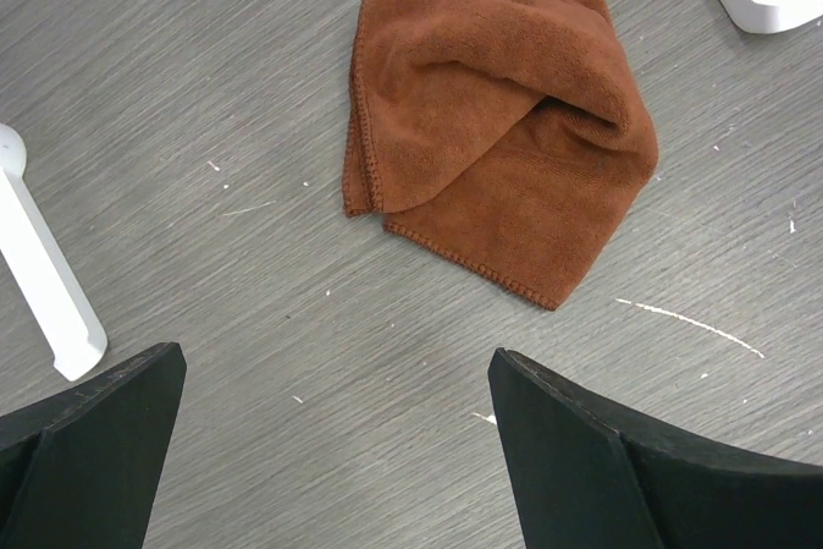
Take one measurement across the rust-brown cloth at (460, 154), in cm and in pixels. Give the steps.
Physical size ≈ 17.2 cm
Edges: (347, 154), (657, 154)
Apparent size = 657 - 347 = 310 px
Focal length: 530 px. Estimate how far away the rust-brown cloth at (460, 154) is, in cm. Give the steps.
Depth = focal length * physical size / apparent size = 530 * 17.2 / 310 = 29.4 cm
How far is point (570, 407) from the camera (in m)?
0.098
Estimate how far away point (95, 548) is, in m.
0.098
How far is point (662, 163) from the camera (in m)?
0.302
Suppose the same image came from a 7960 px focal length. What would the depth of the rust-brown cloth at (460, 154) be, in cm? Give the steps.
Depth = focal length * physical size / apparent size = 7960 * 17.2 / 310 = 441.7 cm
